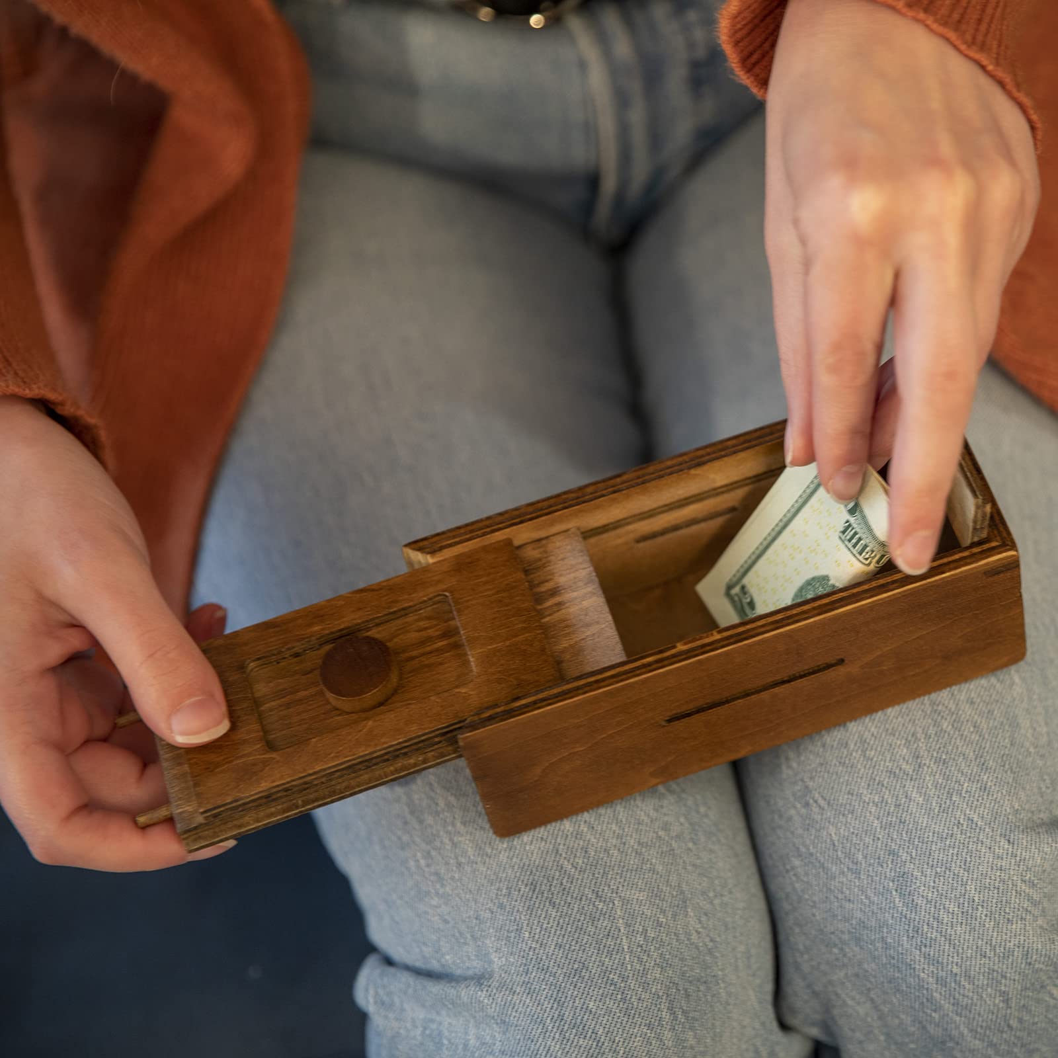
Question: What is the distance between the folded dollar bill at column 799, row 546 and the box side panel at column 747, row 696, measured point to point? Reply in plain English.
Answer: The vector from the folded dollar bill at column 799, row 546 to the box side panel at column 747, row 696 has a length of 4.0 cm.

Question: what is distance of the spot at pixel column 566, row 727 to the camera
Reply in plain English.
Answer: The spot at pixel column 566, row 727 sits 31.7 cm from the camera.

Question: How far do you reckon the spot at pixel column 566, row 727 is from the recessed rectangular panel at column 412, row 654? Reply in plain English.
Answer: The straight-line distance between the spot at pixel column 566, row 727 and the recessed rectangular panel at column 412, row 654 is 4.1 cm.

